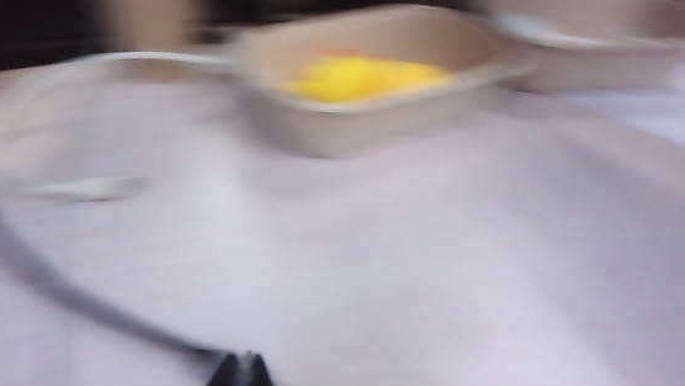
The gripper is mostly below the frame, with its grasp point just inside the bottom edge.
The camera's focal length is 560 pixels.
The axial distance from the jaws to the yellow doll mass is 28 centimeters.
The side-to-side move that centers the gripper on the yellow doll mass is 4 centimeters right.
